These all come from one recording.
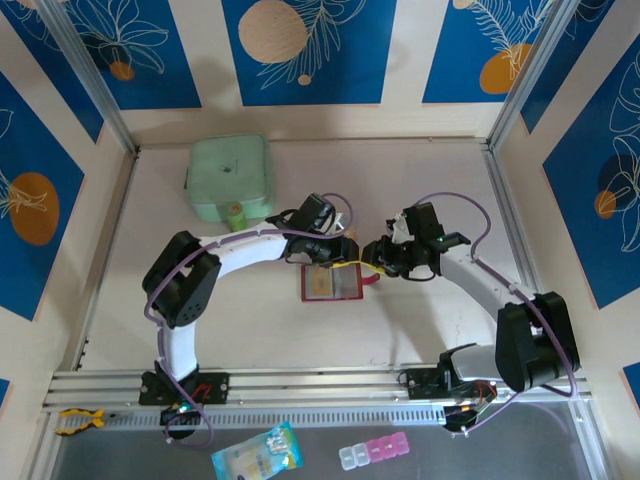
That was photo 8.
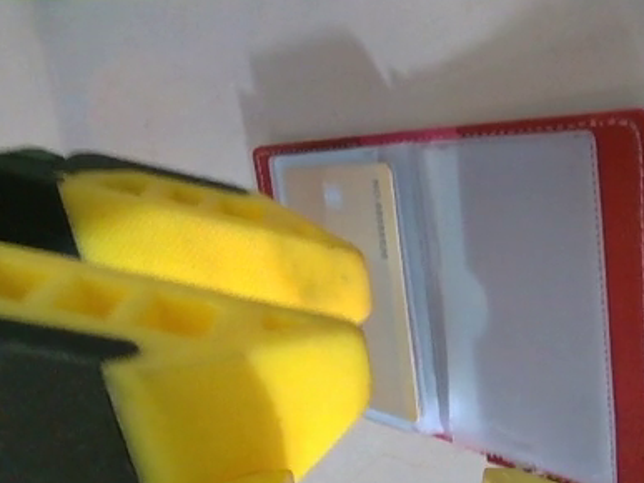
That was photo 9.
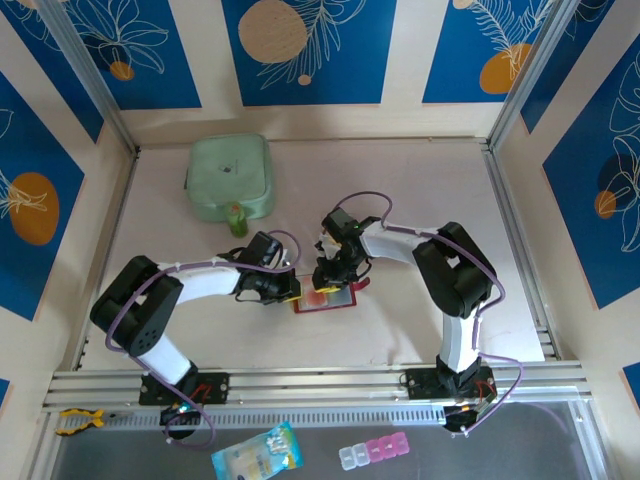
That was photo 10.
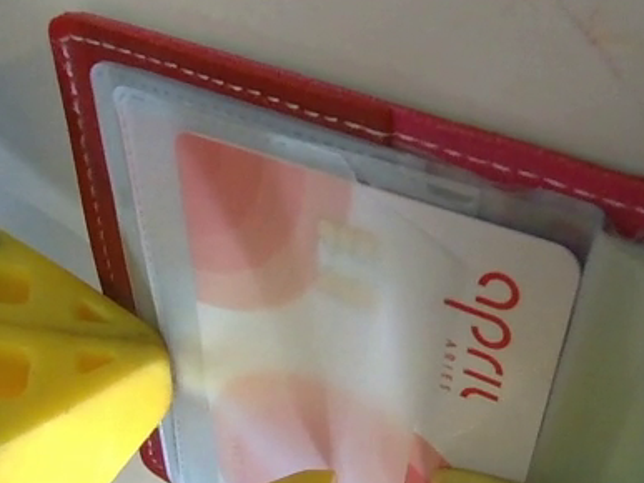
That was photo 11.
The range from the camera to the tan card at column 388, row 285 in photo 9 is 20.5 centimetres.
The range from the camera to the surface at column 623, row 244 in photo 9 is 14.6 centimetres.
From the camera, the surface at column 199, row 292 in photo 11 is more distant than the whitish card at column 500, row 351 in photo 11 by 2.9 centimetres.
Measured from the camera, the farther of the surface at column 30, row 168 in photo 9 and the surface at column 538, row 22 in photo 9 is the surface at column 538, row 22 in photo 9.
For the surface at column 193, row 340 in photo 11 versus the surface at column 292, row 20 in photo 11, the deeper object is the surface at column 193, row 340 in photo 11.
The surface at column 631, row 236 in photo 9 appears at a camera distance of 14.4 centimetres.
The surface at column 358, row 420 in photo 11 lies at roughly 9.3 centimetres from the camera.
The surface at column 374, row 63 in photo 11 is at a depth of 7.5 centimetres.
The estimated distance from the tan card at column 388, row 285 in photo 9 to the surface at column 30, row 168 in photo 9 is 10.9 centimetres.
